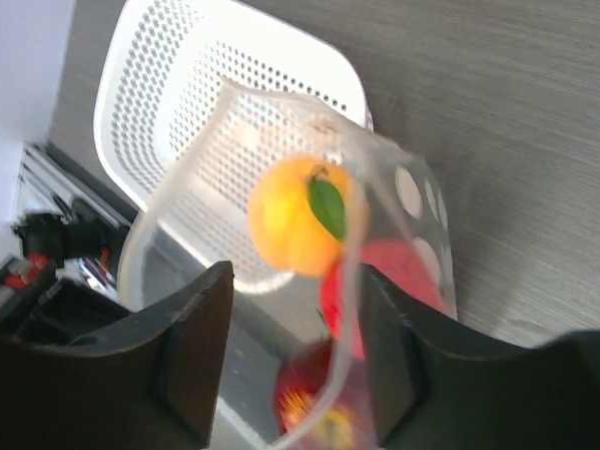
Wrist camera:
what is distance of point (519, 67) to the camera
31.9 centimeters
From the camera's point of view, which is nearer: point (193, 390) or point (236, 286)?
point (193, 390)
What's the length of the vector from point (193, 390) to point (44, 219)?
56.3 centimeters
